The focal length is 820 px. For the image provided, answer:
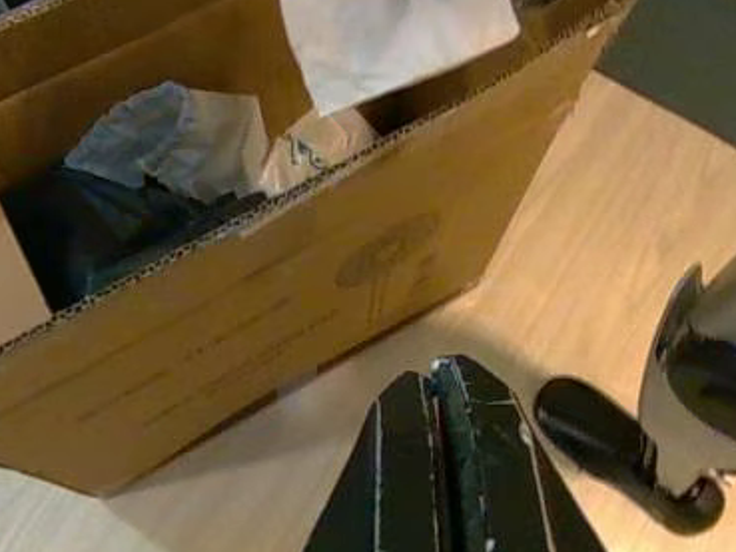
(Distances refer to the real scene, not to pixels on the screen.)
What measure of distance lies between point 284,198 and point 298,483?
0.400m

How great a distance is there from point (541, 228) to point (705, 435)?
397mm

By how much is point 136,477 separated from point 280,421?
0.430 feet

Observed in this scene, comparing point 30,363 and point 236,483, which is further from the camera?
point 236,483

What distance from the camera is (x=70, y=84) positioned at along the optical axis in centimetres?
49.9

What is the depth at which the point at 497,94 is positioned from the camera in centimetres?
39.4

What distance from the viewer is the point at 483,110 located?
40.2cm

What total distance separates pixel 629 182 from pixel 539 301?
17.0cm

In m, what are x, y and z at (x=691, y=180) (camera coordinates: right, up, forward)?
(0.333, 0.098, 0.840)

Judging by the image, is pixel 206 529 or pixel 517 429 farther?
pixel 206 529

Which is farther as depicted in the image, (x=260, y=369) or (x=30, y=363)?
(x=260, y=369)

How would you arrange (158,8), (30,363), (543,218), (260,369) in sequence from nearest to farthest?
(30,363) < (158,8) < (260,369) < (543,218)

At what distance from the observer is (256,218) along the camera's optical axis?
0.367 m

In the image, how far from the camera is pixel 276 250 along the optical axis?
1.362 feet

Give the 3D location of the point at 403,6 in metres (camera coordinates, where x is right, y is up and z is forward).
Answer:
(0.016, 0.119, 0.366)

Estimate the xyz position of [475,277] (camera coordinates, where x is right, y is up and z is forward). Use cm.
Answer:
(9.6, -0.2, 72.9)

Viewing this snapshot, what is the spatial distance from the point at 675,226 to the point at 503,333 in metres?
0.219

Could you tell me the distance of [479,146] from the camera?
446 mm

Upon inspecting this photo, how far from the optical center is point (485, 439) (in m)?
0.080

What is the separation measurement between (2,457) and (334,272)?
0.718ft

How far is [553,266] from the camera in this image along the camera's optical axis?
2.619 feet

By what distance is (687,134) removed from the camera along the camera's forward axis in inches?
33.06

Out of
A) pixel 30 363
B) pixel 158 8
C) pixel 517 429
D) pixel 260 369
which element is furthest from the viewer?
pixel 260 369
